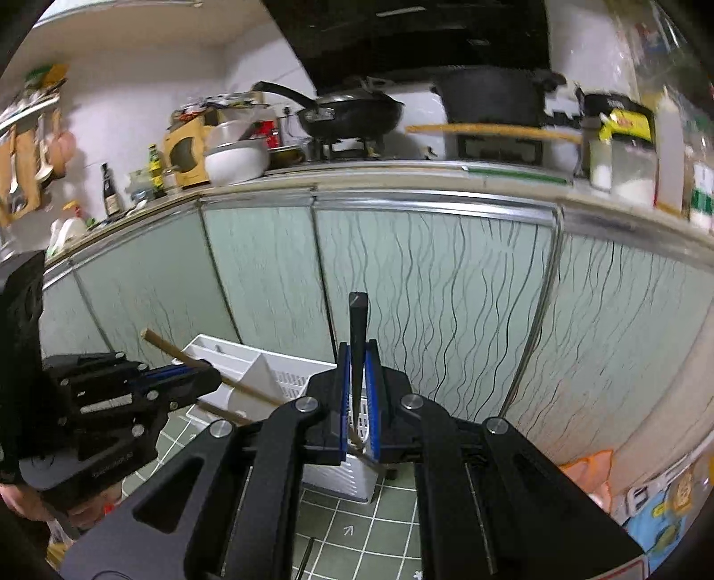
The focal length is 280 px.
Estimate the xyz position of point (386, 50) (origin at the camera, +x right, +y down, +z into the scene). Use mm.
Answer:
(108, -789, 667)

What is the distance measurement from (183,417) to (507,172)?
715mm

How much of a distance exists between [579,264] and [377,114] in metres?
0.595

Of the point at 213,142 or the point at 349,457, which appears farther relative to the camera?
the point at 213,142

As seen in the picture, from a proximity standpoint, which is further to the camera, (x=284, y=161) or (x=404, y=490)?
(x=284, y=161)

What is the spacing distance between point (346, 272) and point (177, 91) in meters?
1.342

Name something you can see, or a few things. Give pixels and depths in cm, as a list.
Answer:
- white utensil holder [267, 379]: 28.6 cm
- black chopstick [358, 321]: 10.3 cm

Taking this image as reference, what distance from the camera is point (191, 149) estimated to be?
0.871m

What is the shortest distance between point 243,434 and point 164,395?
8.8cm

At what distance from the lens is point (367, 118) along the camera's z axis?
626 millimetres

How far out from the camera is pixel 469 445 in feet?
0.212

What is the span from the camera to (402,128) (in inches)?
34.84

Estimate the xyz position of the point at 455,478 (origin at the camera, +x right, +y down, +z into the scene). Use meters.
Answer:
(0.024, 0.045, 0.049)

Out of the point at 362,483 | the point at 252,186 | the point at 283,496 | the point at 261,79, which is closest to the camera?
the point at 283,496

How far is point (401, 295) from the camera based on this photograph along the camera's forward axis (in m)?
0.526

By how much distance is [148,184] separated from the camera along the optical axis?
92.0cm

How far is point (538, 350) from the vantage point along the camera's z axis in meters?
0.406

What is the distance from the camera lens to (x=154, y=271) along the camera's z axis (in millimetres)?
641
